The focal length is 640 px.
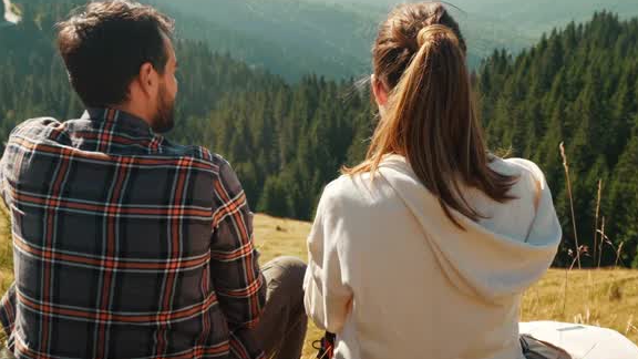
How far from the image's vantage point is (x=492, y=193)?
2.92 m

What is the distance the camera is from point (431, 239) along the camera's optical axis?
9.31 feet

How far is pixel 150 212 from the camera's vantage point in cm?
304

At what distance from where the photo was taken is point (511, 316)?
3.04 metres

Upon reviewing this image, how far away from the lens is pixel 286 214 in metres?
77.1

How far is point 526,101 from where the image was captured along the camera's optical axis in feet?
264

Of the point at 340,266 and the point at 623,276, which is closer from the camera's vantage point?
the point at 340,266

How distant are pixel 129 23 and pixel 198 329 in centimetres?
163

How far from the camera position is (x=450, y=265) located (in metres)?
2.85

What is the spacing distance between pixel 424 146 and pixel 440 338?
2.90 ft

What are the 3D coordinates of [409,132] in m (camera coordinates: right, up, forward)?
(0.40, 0.20, 2.89)

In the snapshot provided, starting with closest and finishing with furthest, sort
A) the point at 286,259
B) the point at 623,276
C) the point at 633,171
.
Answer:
the point at 286,259 → the point at 623,276 → the point at 633,171

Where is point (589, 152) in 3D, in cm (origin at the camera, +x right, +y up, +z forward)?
(3035, 286, 7312)

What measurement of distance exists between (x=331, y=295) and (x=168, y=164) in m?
1.01

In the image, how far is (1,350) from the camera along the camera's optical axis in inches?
114

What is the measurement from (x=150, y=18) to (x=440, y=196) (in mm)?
1763

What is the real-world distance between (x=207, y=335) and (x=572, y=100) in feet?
277

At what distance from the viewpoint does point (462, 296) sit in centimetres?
291

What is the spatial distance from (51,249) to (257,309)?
1.16 m

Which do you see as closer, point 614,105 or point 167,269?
point 167,269

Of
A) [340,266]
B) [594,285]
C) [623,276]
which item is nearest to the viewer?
[340,266]

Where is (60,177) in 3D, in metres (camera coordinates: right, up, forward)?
(-1.27, 0.00, 3.09)

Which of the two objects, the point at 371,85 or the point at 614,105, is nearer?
the point at 371,85
